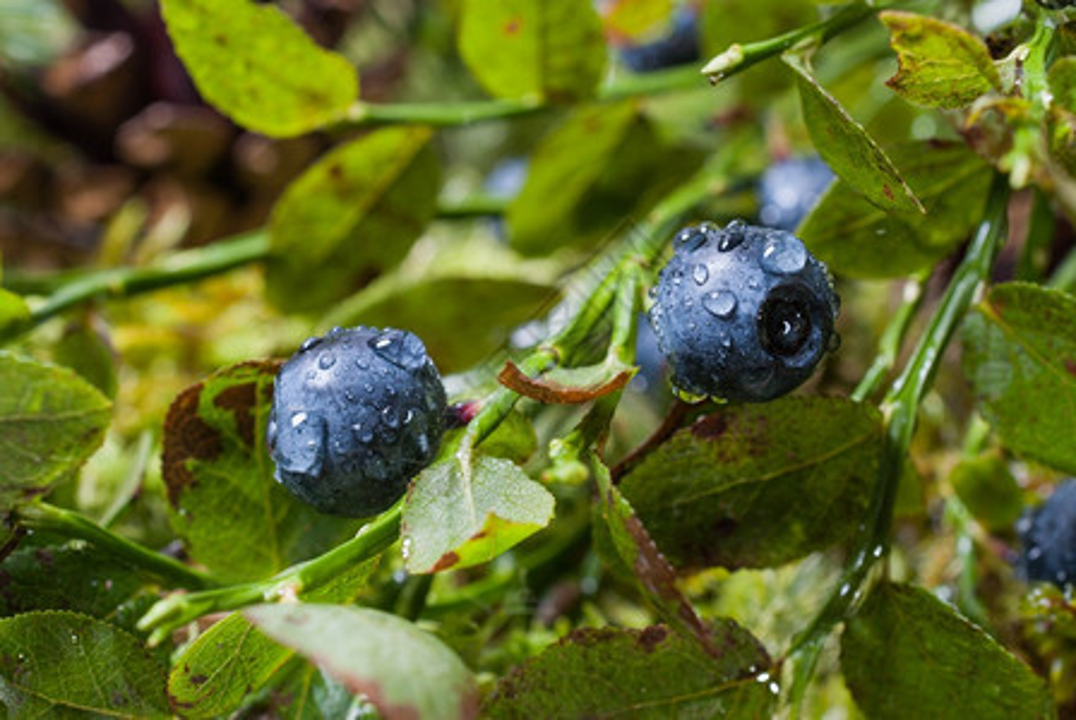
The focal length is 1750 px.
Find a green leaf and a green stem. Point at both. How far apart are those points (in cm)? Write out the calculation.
Green leaf: pixel (760, 483), depth ≈ 8.6 cm
Green stem: pixel (904, 421), depth ≈ 8.7 cm
Gap across the image ≈ 0.8 cm
Depth gap = 8.7 − 8.6 = 0.1 cm
Total distance = √(gap across the image² + depth gap²) = √(0.8² + 0.1²) = 0.8 cm
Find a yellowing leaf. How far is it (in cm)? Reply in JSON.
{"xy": [937, 61], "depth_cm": 7.8}
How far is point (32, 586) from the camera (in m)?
0.082
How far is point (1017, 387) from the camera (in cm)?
8.7
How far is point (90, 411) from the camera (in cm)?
8.2
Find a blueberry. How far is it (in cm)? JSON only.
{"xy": [356, 418], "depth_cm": 7.6}
